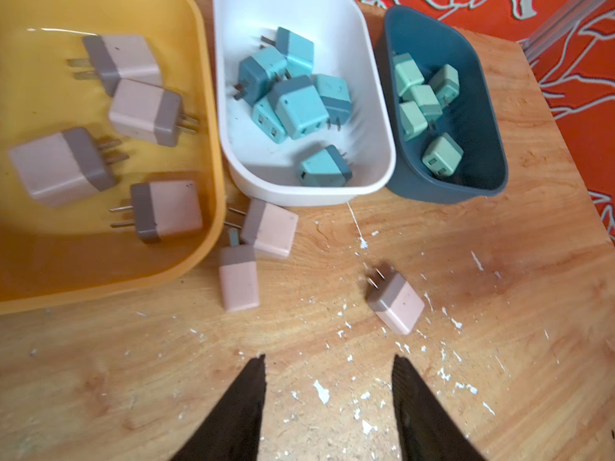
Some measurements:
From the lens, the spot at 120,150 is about 23 cm away.
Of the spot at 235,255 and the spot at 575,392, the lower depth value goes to the spot at 235,255.
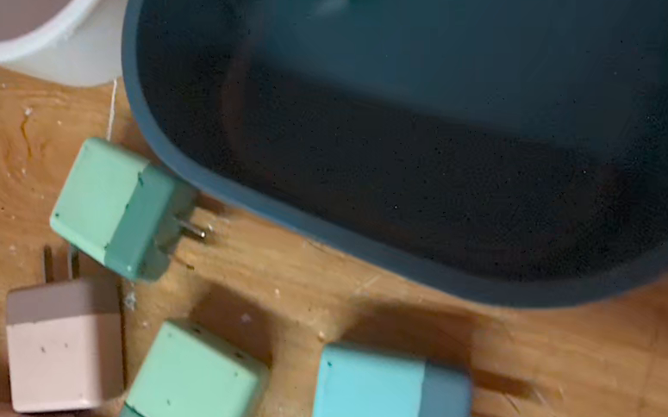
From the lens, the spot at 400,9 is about 23 cm away.
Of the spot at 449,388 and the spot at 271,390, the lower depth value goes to the spot at 449,388.
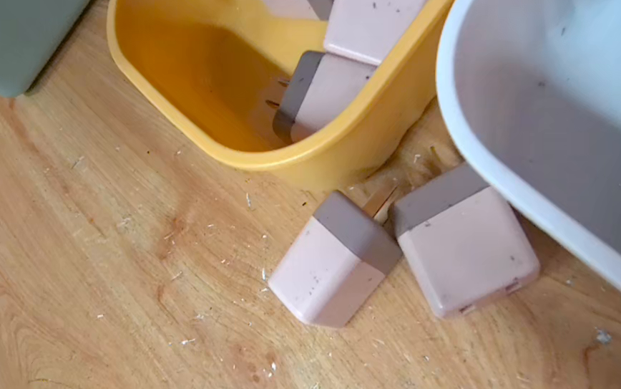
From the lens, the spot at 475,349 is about 19 cm away.
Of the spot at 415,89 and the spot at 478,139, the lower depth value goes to the spot at 478,139.
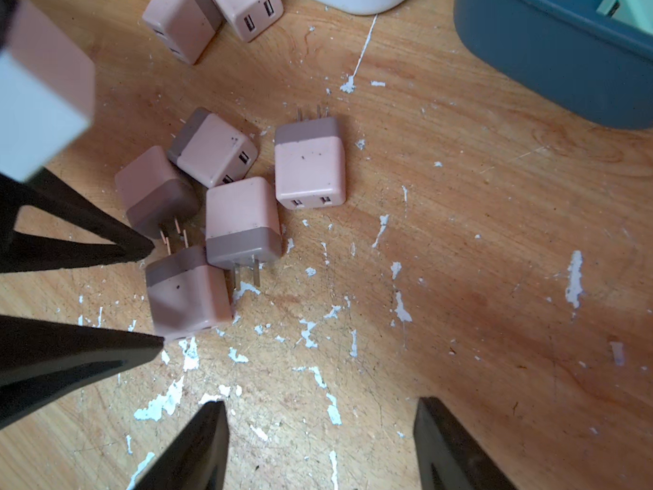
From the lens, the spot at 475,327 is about 17 cm away.
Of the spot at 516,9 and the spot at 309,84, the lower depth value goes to the spot at 516,9.
